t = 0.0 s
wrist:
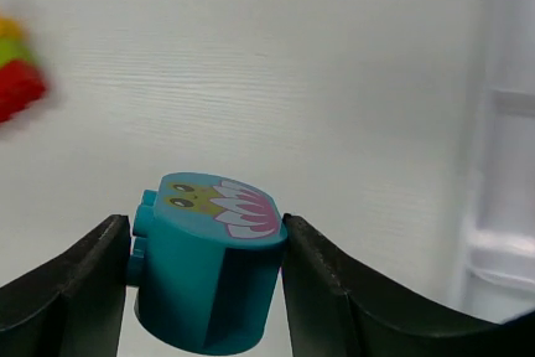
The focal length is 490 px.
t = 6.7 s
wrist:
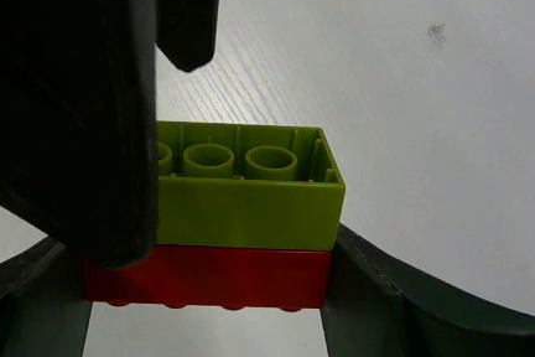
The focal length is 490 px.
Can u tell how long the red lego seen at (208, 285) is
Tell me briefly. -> 6.2 centimeters or so.
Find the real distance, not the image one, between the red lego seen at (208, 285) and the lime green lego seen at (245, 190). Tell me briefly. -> Roughly 3.0 centimeters in a straight line.
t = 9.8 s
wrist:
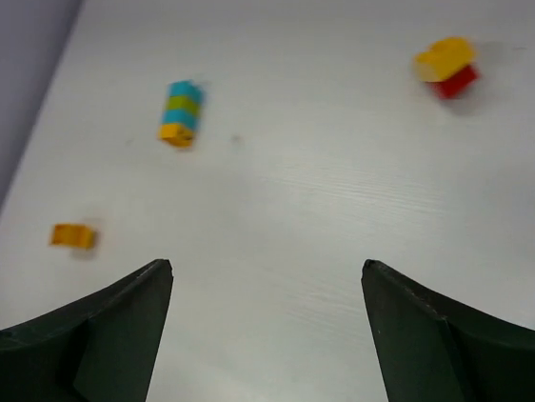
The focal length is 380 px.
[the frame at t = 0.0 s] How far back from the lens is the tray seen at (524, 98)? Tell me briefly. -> About 26.9 centimeters.
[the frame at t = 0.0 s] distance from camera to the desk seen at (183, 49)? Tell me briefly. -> It's about 34.8 centimeters away.
